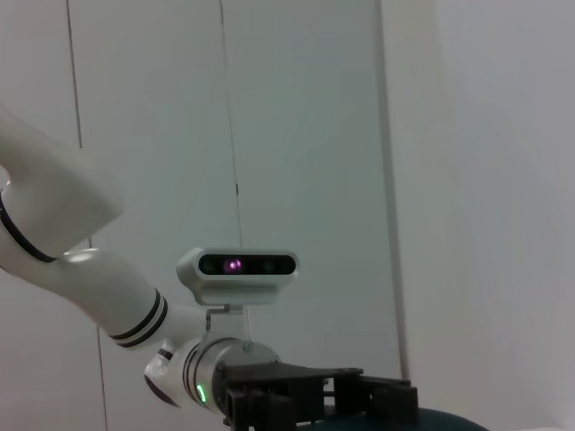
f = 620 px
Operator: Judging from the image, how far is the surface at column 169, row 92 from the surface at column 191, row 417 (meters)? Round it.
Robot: 0.7 m.
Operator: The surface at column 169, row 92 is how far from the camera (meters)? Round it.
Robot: 1.4 m.
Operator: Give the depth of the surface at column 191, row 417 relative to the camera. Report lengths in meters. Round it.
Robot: 1.3 m.
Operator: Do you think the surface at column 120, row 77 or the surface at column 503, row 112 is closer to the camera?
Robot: The surface at column 503, row 112.
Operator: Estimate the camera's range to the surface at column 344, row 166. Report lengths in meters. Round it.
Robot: 1.4 m.
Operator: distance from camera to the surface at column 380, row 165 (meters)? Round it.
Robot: 1.4 m.
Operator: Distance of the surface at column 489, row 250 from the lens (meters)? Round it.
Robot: 0.9 m.
